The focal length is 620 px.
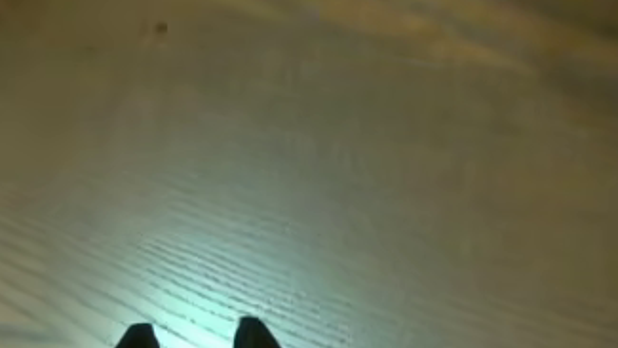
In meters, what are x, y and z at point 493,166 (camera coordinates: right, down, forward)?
(0.072, -0.004, 0.267)

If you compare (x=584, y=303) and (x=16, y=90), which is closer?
(x=584, y=303)

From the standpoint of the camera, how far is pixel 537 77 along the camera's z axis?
263 mm

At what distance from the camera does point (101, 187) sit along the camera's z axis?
11.52 inches

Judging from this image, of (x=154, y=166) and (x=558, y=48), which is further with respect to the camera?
(x=154, y=166)

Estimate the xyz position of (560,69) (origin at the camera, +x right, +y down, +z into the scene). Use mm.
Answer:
(96, -42, 262)

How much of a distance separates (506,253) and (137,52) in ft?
0.605

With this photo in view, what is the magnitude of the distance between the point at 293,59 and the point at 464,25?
7.1 cm

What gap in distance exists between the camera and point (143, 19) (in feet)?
0.939

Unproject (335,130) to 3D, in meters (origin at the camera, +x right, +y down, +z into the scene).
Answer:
(0.010, -0.019, 0.275)

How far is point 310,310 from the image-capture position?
28.0 centimetres

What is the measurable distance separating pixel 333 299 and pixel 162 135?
0.108 metres

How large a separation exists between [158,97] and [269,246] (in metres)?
0.087

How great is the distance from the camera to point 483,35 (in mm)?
265

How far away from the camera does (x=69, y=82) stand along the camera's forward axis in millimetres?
293

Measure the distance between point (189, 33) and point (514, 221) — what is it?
161 mm

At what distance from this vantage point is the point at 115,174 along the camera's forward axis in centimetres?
29.1

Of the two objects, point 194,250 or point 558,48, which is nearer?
point 558,48

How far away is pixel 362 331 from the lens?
0.908ft

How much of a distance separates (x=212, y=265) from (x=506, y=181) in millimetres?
130

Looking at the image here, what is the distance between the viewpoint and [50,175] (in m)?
0.297
